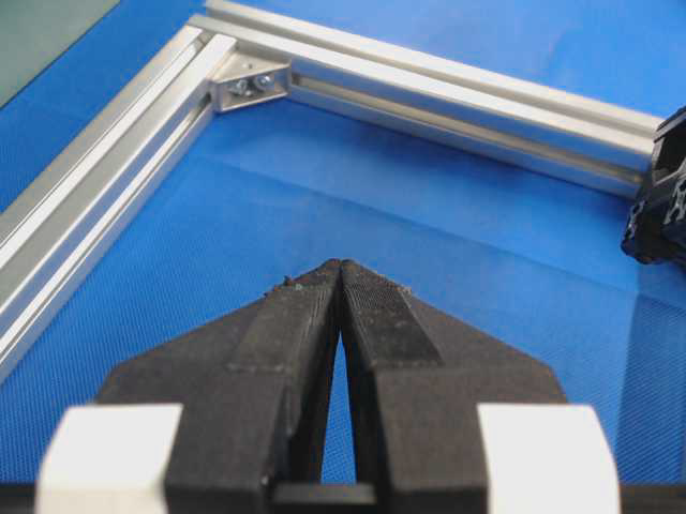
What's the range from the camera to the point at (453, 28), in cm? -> Roughly 39.8 centimeters from the viewpoint.
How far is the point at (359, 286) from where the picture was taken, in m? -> Roughly 0.128 meters.
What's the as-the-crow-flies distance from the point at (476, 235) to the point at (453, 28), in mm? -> 163 millimeters or so.
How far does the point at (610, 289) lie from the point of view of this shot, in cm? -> 27.7 centimeters.
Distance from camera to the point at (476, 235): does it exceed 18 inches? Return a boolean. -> False
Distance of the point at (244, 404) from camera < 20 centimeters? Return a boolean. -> True
